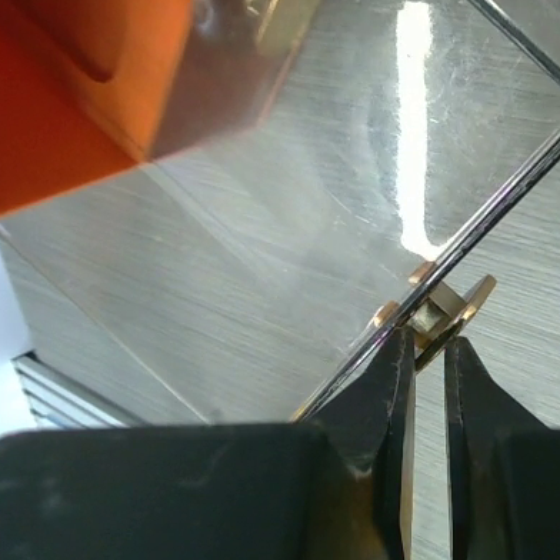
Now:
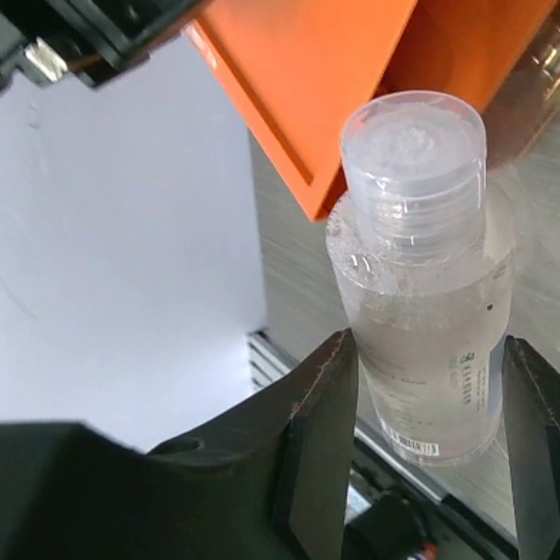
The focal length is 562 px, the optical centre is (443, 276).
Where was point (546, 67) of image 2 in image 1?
[250, 4]
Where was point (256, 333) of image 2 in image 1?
[23, 356]
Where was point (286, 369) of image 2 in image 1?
[67, 392]
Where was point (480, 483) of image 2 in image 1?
hidden
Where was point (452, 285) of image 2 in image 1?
moved
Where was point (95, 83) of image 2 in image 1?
moved
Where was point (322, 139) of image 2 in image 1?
out of view
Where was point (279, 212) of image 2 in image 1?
hidden
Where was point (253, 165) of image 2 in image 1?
out of view
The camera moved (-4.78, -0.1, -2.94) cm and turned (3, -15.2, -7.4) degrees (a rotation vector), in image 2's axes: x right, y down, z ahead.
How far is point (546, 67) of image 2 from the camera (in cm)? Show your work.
In image 1: (250, 4)
Lens distortion: small
With the camera's turn undone = (250, 4) rotated by (-3, 15.2, 7.4) degrees = (440, 39)
Parallax in x = 440 − 546 = -106 px
Pixels from centre = 440 − 443 = -3 px
Depth = (focal length × move right − pixels from centre × move ahead) / parallax = (562 × (-4.78) − (-3) × (-2.94)) / (-106) = (-2686.36 − 8.82) / (-106) = -2695.18 / (-106) = 25.4 cm
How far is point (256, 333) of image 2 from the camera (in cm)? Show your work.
In image 1: (23, 356)
Lens distortion: too large to triangulate
Depth ≈ 70.5 cm
